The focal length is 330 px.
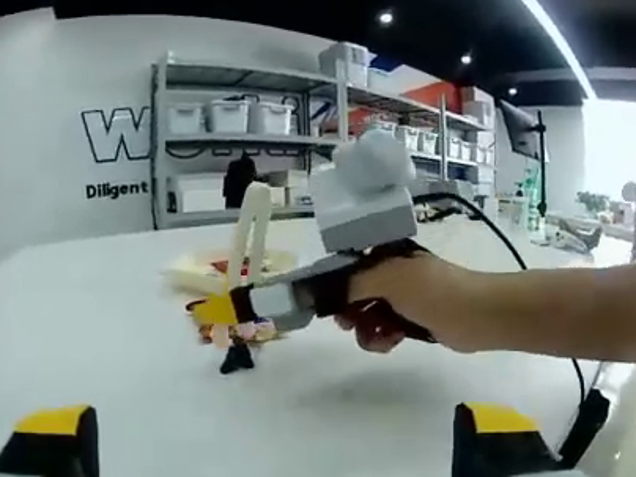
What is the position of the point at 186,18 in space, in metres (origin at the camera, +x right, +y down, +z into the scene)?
(-1.094, -2.036, 2.361)

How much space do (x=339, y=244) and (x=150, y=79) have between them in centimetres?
280.4

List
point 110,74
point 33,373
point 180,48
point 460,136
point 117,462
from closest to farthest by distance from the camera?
point 117,462
point 33,373
point 110,74
point 180,48
point 460,136

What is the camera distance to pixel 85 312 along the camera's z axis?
347 mm

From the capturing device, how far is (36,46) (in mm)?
1562

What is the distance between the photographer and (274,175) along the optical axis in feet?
9.147

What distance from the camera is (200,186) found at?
223.6cm

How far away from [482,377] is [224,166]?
2791 millimetres

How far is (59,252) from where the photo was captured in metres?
0.717

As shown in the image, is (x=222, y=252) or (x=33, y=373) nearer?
(x=33, y=373)

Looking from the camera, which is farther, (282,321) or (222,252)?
(222,252)

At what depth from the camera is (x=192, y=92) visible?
2467 millimetres

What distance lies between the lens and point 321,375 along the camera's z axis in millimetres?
256

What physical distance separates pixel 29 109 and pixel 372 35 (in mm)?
3522

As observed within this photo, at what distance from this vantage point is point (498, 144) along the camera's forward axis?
186.65 inches

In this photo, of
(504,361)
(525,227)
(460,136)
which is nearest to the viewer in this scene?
(504,361)

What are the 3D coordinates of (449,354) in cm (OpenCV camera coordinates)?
(12.9, 10.7, 28.7)

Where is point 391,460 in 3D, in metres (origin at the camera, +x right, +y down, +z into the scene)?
(0.048, 0.128, 0.161)

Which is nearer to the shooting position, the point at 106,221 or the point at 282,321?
the point at 282,321

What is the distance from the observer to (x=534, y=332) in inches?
6.91

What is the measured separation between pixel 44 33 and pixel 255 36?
76.80 inches

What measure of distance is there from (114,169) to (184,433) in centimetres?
261.7

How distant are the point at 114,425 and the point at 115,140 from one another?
263.3cm
